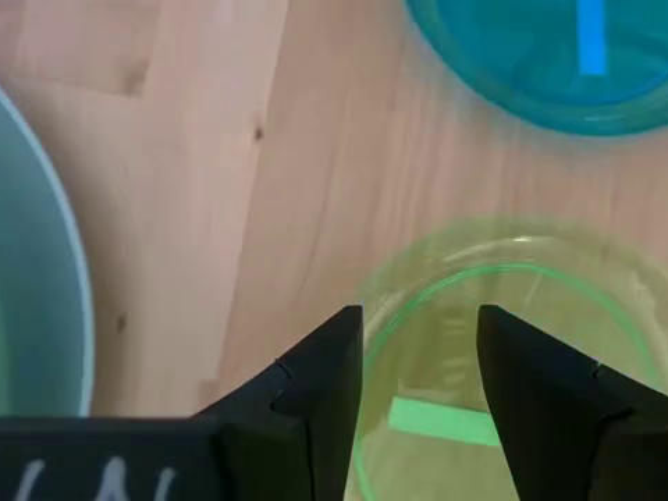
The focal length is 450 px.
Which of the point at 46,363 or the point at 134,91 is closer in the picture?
the point at 46,363

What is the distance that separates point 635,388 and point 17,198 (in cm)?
17.2

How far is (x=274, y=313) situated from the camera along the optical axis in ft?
0.549

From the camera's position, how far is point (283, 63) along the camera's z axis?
0.571 feet

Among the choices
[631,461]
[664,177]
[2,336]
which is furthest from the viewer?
[664,177]

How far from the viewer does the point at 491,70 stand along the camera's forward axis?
0.561ft

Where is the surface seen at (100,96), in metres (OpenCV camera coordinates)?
(-0.085, -0.056, 0.174)

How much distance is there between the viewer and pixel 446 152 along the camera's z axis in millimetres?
171

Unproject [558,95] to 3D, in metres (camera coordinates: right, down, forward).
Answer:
(0.089, -0.061, 0.170)

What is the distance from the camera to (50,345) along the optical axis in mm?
145

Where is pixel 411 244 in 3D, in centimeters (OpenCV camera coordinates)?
(2.9, -0.2, 16.9)

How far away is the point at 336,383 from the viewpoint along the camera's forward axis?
0.243 feet

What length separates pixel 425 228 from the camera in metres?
0.169

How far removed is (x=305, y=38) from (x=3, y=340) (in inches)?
5.50

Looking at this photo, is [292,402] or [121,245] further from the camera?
[121,245]

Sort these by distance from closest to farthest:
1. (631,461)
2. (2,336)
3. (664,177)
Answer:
(631,461), (2,336), (664,177)

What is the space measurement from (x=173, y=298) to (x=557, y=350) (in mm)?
134

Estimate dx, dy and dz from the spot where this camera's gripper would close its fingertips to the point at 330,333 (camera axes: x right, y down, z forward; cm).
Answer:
(-2.2, -0.4, -2.0)

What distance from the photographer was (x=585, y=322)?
0.165m

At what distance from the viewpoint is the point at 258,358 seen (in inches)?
6.55

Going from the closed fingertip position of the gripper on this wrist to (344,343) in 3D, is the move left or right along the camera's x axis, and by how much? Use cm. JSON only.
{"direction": "left", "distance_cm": 1.9}

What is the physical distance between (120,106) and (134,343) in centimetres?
8.6

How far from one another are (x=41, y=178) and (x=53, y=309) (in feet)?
0.138

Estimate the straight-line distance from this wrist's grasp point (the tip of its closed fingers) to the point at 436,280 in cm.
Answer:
6.3

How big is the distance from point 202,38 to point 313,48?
1.64 inches

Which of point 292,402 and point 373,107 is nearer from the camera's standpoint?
point 292,402

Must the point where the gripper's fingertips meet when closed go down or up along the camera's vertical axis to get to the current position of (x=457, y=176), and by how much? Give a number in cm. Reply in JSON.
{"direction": "up", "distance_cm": 4.9}
